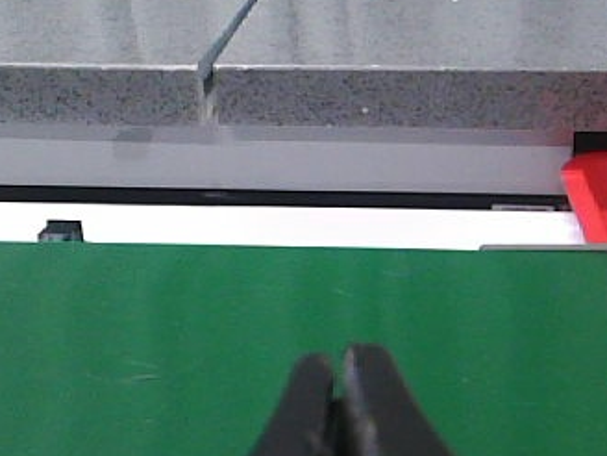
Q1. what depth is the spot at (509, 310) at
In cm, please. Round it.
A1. Approximately 35 cm.

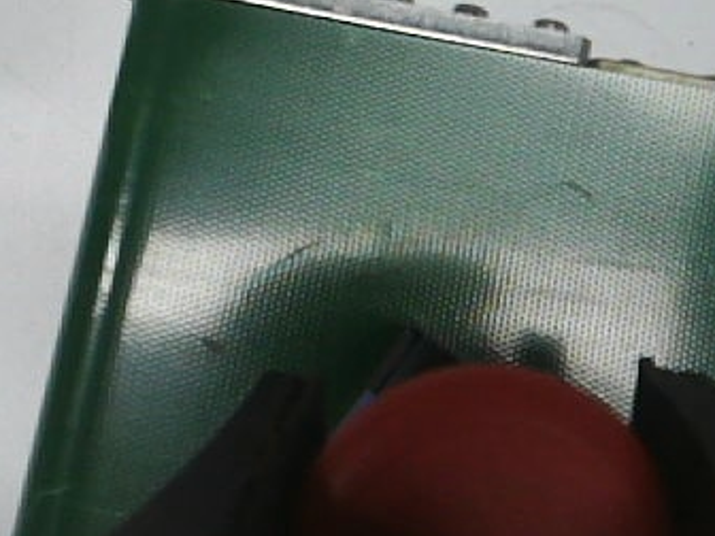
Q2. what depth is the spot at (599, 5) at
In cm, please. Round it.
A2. Approximately 24 cm.

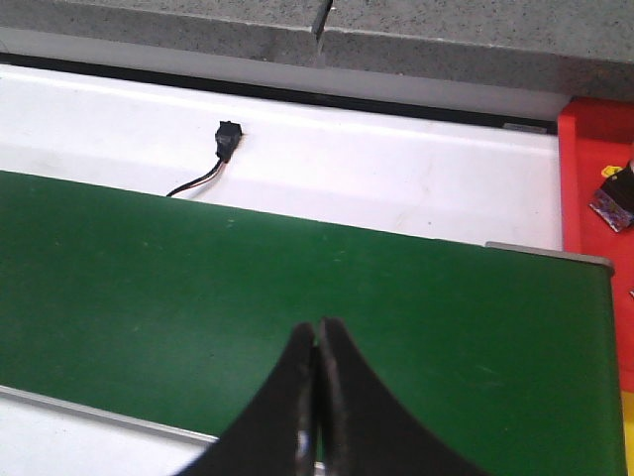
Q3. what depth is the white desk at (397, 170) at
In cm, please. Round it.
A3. Approximately 44 cm.

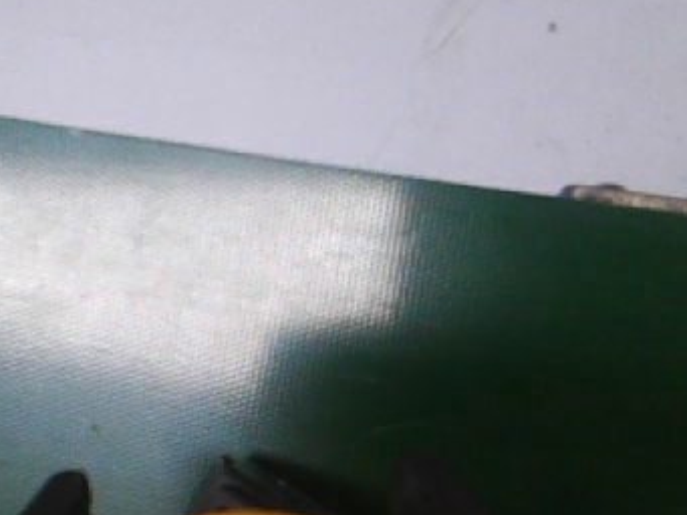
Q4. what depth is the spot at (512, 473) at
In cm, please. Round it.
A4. Approximately 16 cm.

